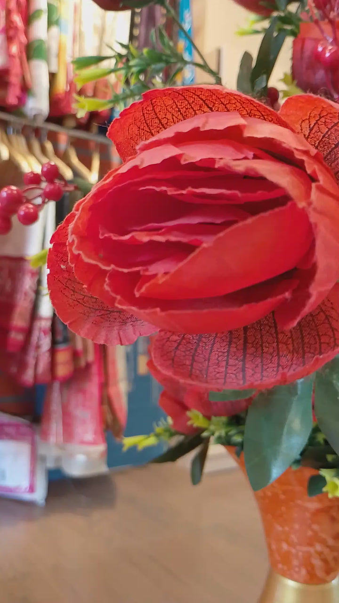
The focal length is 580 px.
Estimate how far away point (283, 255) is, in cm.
15.0
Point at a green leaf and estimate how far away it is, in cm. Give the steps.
Position in the image: (276, 430)
Opposite edges: (252, 487), (299, 380)
Apparent span = √((299 − 252)² + (487 − 380)²) = 117 px
Physical span ≈ 4.4 cm
Depth = focal length × physical span / apparent span = 580 × 4.4 / 117 = 21.8 cm
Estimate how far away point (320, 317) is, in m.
0.169
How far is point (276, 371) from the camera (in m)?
0.164
